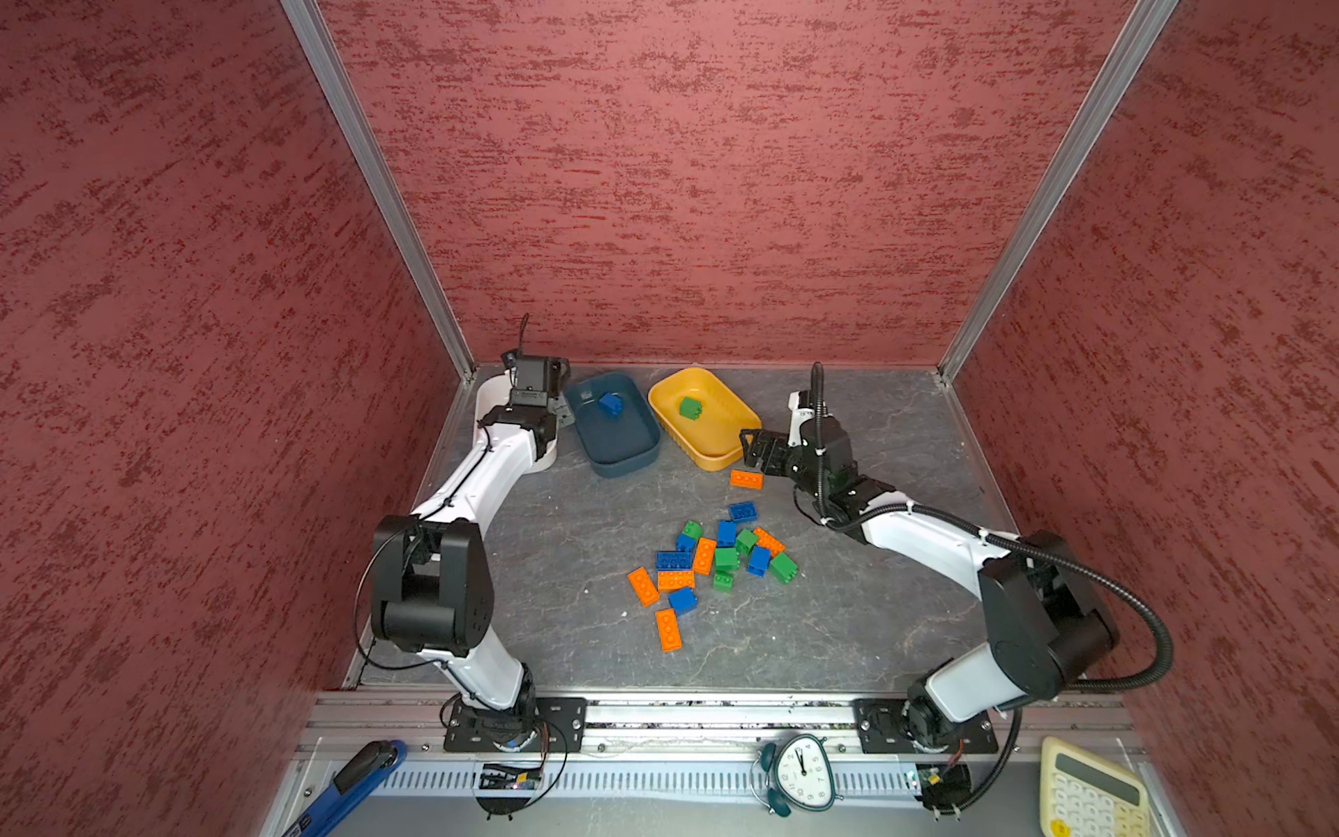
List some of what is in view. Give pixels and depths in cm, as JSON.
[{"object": "blue lego", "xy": [740, 512], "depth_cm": 97.5}, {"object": "blue lego brick in teal bin", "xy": [611, 404], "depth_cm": 114.5}, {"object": "green lego", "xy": [782, 565], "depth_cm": 89.9}, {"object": "blue lego", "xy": [726, 532], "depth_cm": 94.8}, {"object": "orange lego middle flat", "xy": [668, 580], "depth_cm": 88.7}, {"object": "orange lego", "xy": [776, 547], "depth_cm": 93.4}]
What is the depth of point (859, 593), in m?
0.895
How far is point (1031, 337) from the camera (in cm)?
98.7
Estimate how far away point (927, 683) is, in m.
0.656
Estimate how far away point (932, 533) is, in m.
0.554
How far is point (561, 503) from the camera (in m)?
1.012
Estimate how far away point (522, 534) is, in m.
0.966
